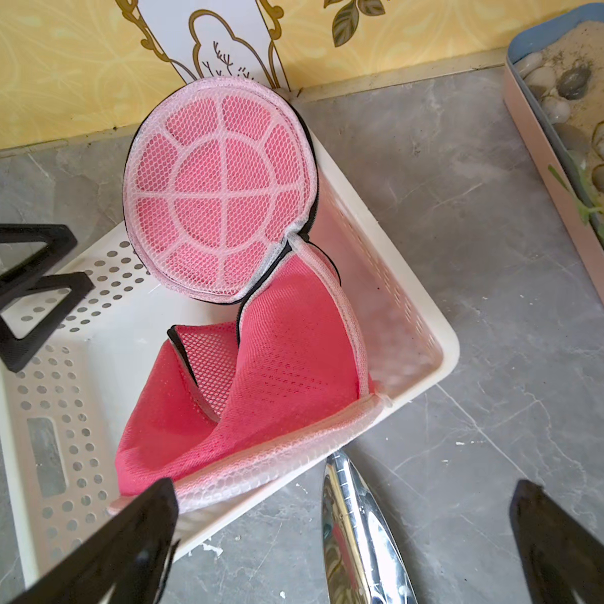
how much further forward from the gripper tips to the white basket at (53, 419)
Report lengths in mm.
Approx. 174 mm.

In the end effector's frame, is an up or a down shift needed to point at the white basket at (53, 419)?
Down.

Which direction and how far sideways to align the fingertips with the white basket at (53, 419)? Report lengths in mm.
Left by 268 mm.

